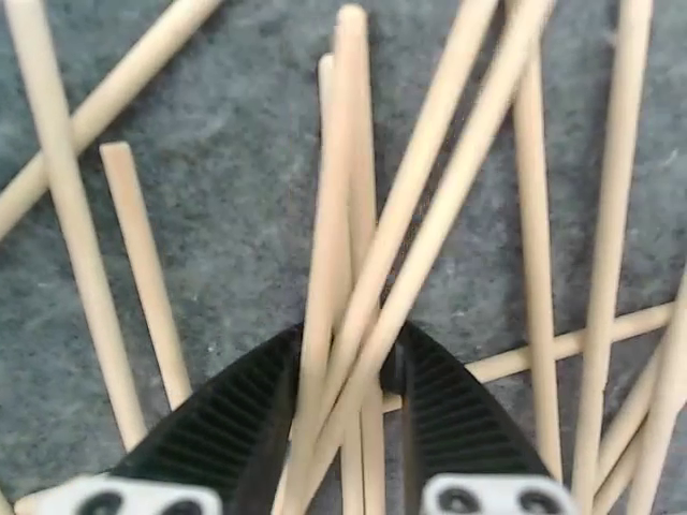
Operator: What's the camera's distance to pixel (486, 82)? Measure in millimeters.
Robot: around 101 millimeters
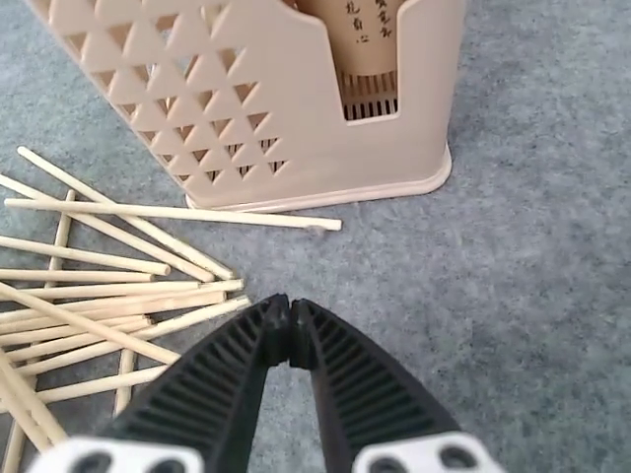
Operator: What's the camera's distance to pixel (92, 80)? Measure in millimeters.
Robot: around 164 millimeters
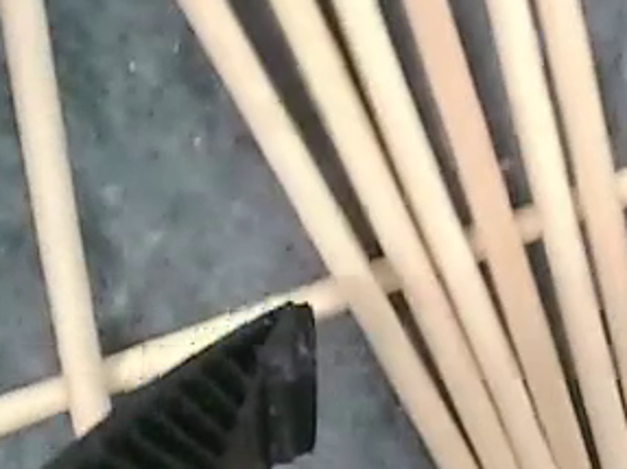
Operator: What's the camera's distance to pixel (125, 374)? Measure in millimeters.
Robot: around 157 millimeters
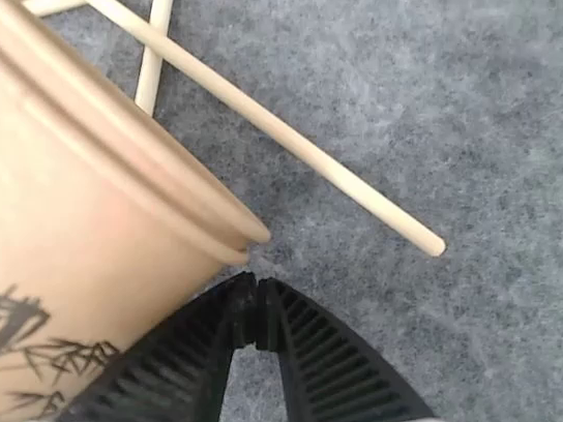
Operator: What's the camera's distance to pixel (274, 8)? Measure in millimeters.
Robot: around 151 millimeters
